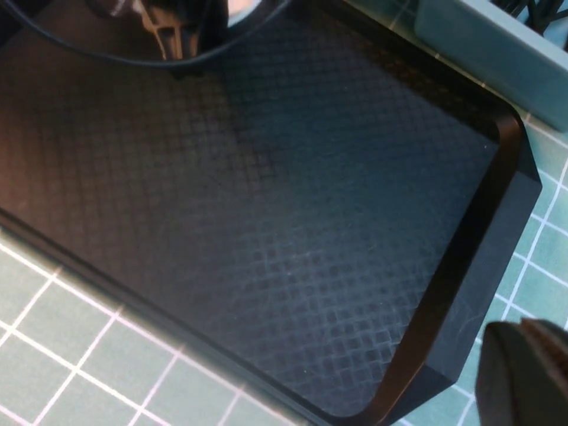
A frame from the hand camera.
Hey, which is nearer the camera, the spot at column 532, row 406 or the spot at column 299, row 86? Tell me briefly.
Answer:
The spot at column 532, row 406, it seems.
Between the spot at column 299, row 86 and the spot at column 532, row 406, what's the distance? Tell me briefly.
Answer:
Roughly 37.9 cm in a straight line.
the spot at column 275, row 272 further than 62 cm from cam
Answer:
no
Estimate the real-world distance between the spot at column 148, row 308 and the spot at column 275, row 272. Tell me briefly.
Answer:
Close to 8.7 cm.
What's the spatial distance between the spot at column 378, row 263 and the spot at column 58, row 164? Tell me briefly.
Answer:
Looks like 23.5 cm.
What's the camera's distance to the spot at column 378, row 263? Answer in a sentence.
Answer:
The depth is 39.2 cm.
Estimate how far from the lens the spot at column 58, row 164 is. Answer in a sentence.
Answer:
It's roughly 38.5 cm from the lens.
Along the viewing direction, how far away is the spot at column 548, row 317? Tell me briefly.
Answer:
40.5 cm.
